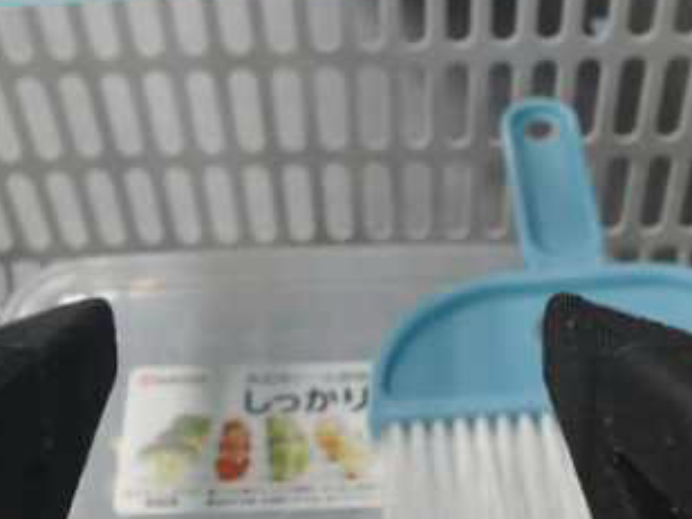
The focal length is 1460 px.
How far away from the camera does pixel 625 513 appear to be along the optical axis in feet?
0.429

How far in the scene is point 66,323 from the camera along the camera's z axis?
0.140 metres

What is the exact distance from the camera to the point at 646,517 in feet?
0.422

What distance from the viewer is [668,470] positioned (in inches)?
4.51

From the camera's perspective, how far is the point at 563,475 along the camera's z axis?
0.390 m

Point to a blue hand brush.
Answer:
[534,370]

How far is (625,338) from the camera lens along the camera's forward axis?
0.425ft

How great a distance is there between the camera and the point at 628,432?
0.125m

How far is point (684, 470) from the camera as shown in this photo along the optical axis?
0.363 ft
